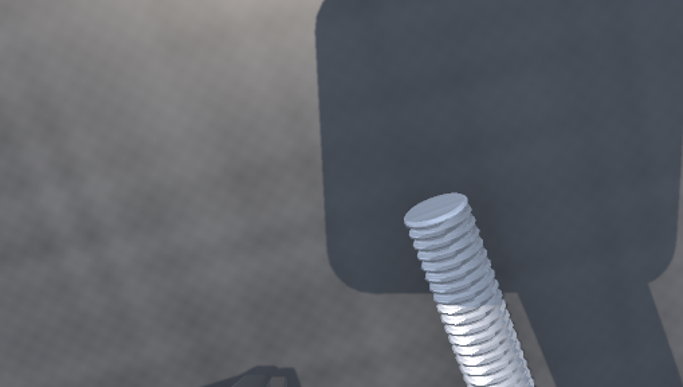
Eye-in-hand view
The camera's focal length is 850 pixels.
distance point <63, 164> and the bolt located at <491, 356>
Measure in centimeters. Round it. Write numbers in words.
Six centimetres.

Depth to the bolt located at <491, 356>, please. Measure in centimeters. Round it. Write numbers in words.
Ten centimetres.

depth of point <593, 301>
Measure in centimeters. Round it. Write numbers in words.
Eleven centimetres.

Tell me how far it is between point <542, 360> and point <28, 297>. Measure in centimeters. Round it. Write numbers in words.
Seven centimetres.

